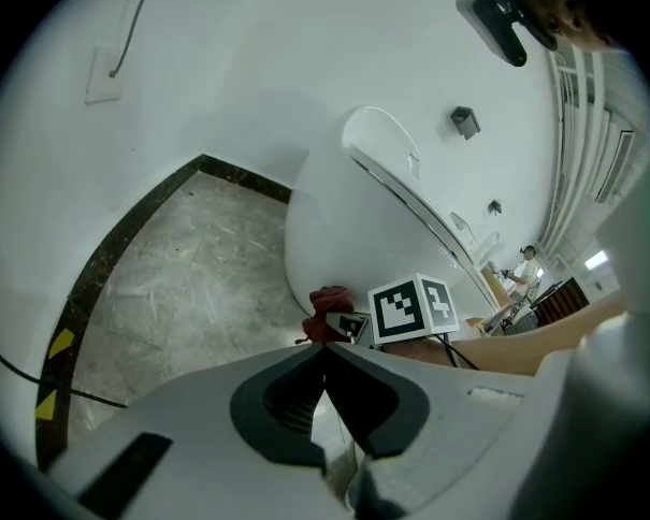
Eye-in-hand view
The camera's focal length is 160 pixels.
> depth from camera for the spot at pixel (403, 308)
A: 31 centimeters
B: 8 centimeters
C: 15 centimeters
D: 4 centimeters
C
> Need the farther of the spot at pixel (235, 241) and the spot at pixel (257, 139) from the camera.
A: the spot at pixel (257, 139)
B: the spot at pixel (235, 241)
A
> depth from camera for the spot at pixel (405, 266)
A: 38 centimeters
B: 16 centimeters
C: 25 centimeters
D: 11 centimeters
C
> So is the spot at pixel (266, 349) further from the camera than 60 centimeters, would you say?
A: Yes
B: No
B
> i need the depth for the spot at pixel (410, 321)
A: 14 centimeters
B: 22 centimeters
A
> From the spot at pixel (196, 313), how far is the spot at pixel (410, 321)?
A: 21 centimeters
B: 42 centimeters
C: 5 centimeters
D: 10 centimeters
B
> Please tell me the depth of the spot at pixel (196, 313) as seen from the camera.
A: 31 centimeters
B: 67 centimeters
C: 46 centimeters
A
